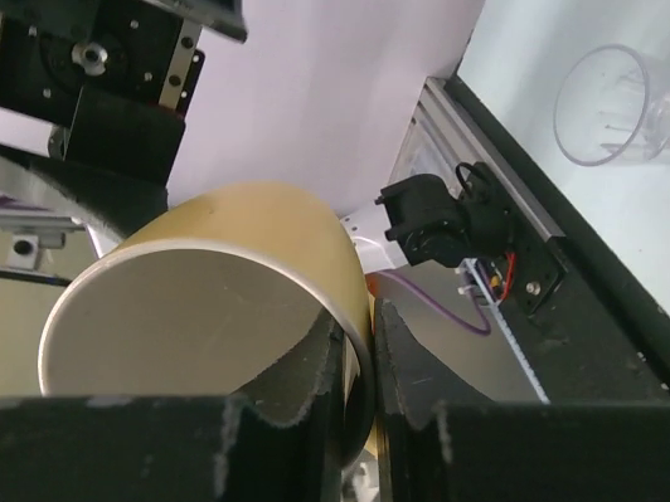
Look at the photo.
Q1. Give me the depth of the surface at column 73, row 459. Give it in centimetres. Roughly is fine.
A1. 3 centimetres or so.

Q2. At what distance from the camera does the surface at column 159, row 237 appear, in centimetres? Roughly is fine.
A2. 11 centimetres or so.

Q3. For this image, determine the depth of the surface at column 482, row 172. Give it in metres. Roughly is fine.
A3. The depth is 0.59 metres.

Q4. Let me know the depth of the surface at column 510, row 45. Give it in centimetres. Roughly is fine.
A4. Somewhere near 56 centimetres.

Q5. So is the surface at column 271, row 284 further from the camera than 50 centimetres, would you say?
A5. No.

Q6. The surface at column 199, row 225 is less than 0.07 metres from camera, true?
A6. No.

